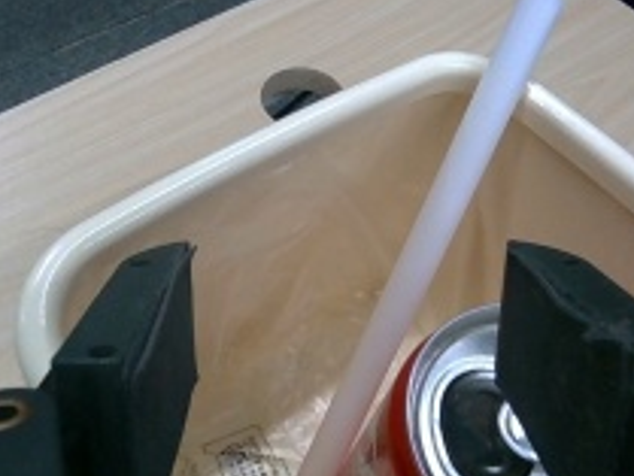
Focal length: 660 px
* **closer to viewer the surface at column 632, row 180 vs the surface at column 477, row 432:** the surface at column 477, row 432
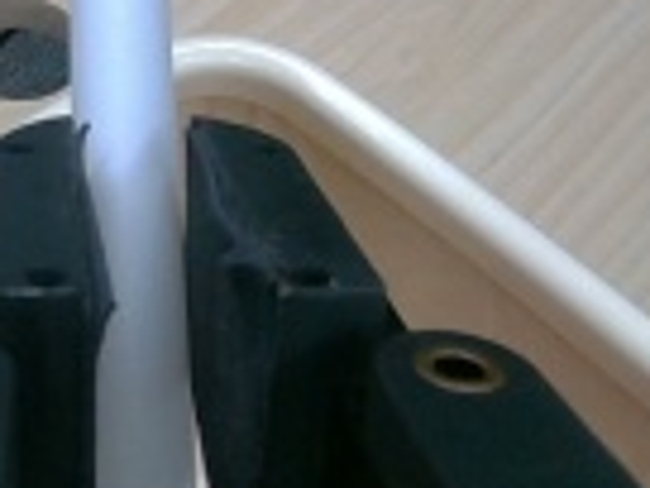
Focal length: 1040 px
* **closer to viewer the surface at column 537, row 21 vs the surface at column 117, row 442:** the surface at column 117, row 442
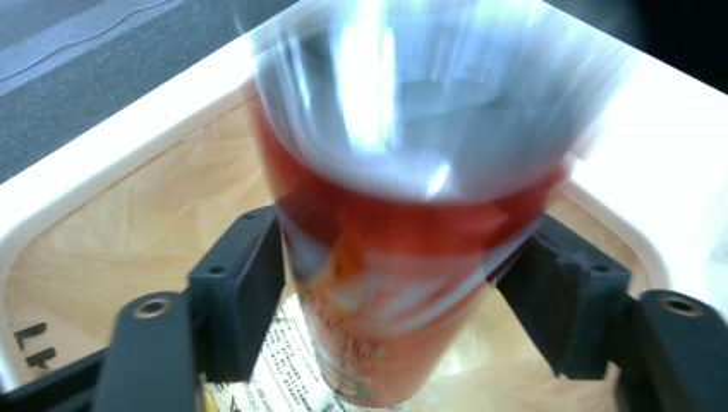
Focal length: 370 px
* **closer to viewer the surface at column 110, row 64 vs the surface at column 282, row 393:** the surface at column 282, row 393
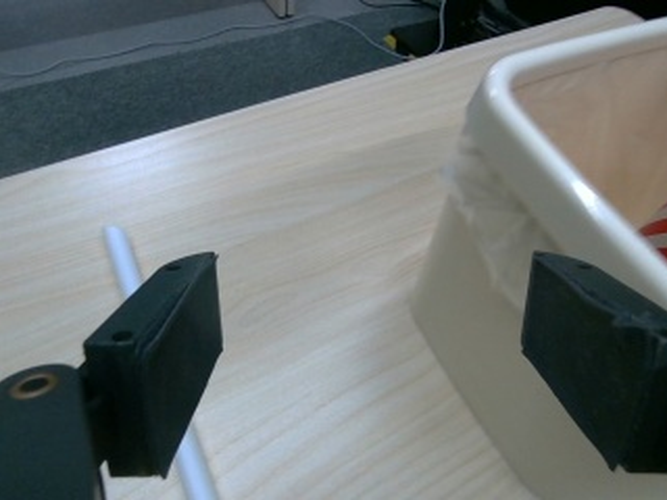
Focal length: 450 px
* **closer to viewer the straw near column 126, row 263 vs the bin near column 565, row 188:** the bin
